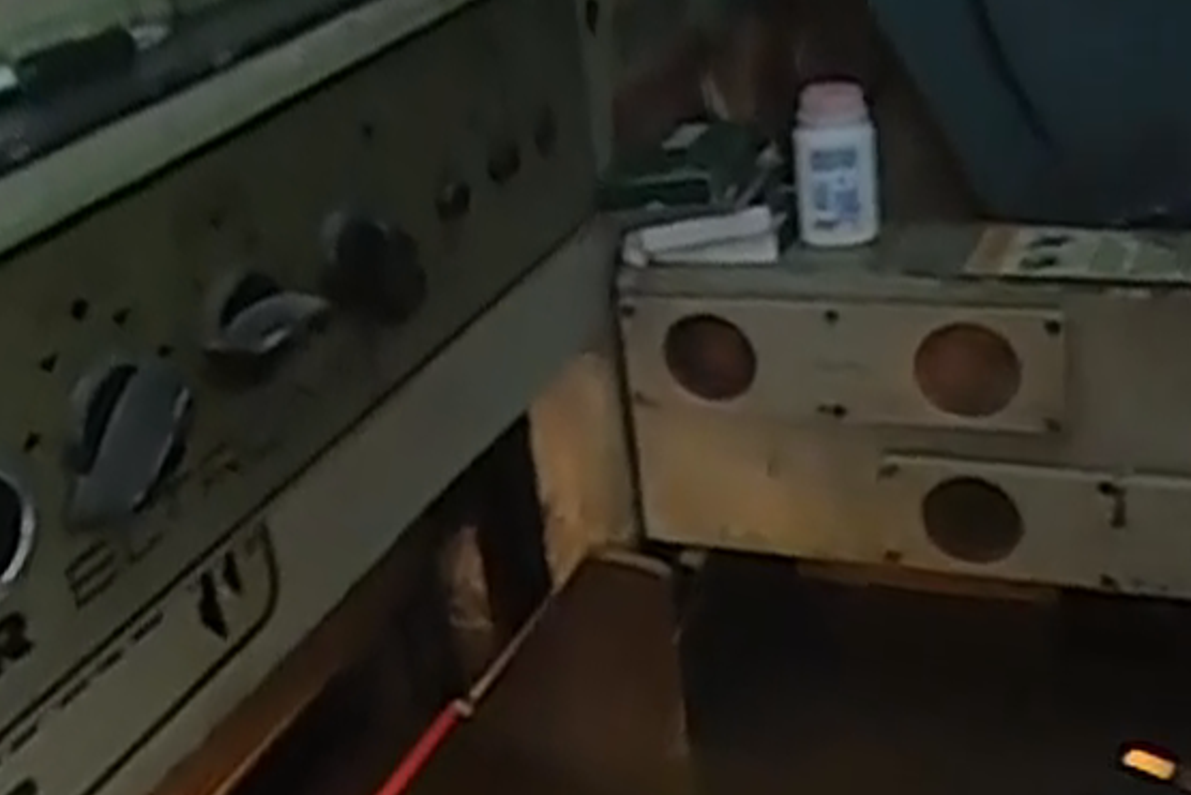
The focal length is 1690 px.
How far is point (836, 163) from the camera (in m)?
0.854
